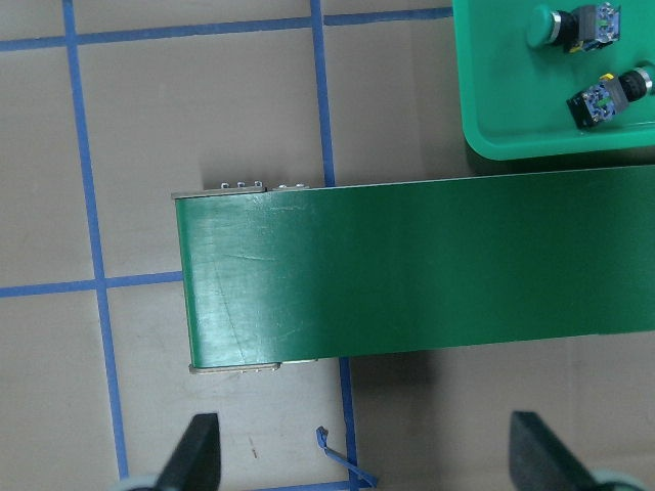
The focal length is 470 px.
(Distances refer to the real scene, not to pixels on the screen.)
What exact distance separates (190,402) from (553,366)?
0.382 metres

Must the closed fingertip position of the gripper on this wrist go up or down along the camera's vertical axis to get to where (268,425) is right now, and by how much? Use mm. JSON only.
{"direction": "down", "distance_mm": 130}

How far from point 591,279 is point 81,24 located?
0.534 m

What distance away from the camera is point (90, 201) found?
47.1cm

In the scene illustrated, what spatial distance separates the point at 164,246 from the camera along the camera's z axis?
1.565 ft

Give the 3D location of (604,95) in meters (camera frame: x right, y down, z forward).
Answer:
(0.258, -0.142, 0.447)

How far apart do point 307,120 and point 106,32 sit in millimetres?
212

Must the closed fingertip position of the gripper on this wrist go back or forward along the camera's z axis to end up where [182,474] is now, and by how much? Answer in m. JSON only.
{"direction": "back", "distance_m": 0.050}

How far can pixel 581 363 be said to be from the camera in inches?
19.69

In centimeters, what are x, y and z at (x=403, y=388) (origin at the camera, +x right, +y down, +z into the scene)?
(7.5, 15.0, 49.6)

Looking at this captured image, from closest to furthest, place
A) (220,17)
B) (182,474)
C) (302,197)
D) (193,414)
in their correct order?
(182,474) → (302,197) → (220,17) → (193,414)

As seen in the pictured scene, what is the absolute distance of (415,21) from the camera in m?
0.467

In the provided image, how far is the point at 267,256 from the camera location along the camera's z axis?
1.338ft

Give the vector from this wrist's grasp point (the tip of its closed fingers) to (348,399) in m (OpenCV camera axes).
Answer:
(0.006, 0.103, 0.335)

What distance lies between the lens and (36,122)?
1.520 ft

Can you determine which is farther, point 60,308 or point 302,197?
point 60,308

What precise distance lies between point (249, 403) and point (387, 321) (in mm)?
184

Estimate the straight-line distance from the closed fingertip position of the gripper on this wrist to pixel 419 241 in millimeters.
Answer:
265

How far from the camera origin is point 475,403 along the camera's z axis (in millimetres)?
500

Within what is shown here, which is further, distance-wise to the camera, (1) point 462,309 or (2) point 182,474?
(1) point 462,309

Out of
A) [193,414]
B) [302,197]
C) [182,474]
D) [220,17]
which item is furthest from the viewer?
[193,414]

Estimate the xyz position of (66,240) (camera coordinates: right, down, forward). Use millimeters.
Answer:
(-266, -4, 474)

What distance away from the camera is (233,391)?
0.491 meters

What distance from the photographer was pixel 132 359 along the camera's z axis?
1.593ft

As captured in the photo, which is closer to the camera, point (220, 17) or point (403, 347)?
point (403, 347)

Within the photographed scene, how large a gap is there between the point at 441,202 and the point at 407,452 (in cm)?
27.5

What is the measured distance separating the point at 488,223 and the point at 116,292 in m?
0.367
